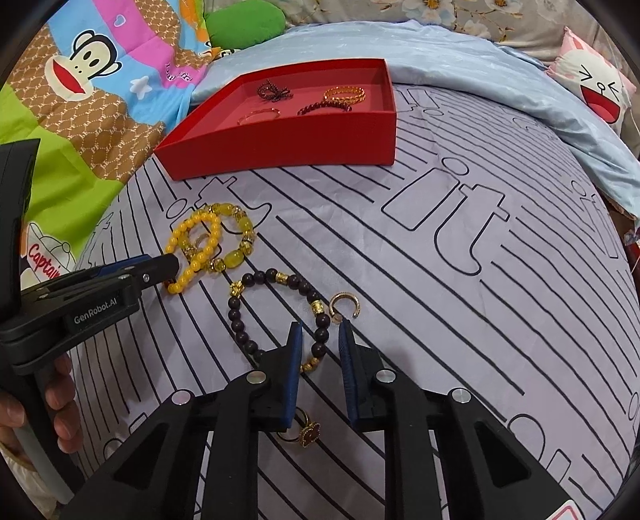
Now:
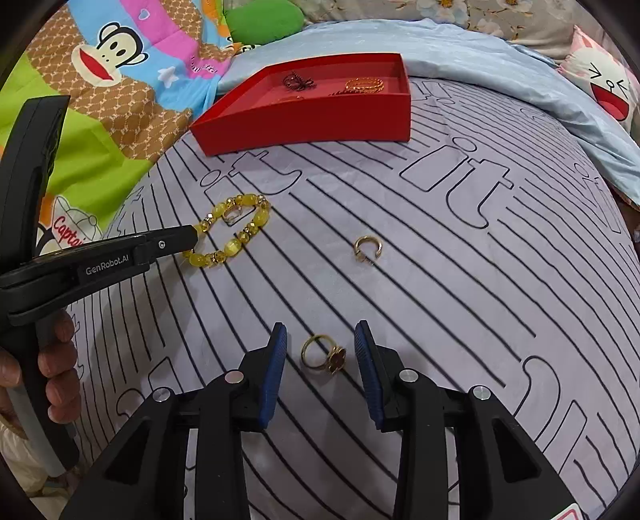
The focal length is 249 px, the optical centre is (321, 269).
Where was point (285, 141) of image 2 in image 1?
[255, 165]
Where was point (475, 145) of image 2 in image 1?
[467, 166]
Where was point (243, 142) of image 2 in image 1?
[211, 166]
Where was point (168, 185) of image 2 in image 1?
[135, 213]
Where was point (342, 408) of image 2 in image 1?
[318, 475]
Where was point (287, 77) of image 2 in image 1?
[262, 87]
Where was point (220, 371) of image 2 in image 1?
hidden
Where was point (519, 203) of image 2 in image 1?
[515, 239]
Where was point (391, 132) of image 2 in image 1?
[372, 154]
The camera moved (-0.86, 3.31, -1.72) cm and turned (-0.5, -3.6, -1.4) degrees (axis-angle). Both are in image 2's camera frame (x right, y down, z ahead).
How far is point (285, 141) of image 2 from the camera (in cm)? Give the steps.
In image 1: (255, 165)
Lens distortion: too large to triangulate
Depth ~ 23.0 cm
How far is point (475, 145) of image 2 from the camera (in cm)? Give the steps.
In image 1: (467, 166)
Lens distortion: too large to triangulate
Depth ~ 18.8 cm
